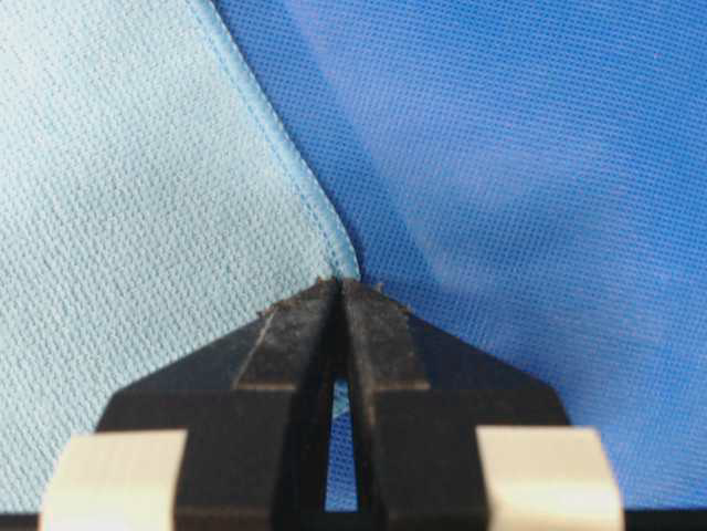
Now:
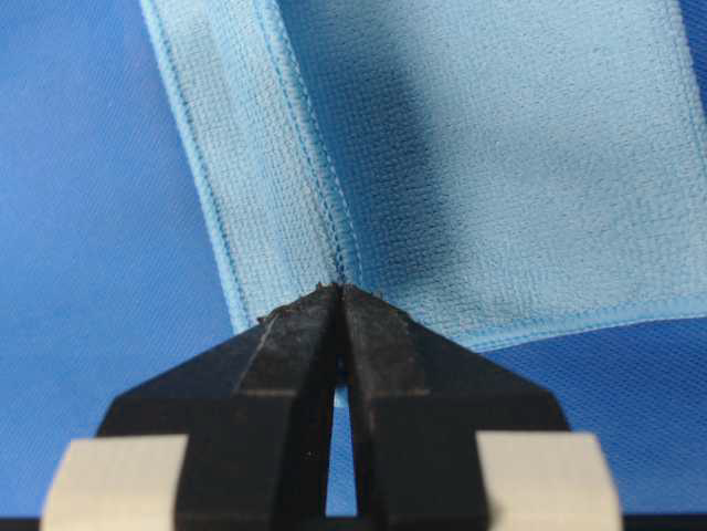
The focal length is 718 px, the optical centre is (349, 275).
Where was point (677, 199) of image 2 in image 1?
out of view
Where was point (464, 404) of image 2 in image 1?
on the gripper
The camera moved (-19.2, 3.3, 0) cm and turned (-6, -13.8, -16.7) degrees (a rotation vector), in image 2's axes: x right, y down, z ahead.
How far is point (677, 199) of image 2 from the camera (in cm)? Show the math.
Same point in image 1: out of view, so can't triangulate
Estimated depth ≈ 17.8 cm
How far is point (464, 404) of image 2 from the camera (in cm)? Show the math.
Same point in image 1: it moves with the camera, so can't triangulate
Estimated depth ≈ 8.2 cm
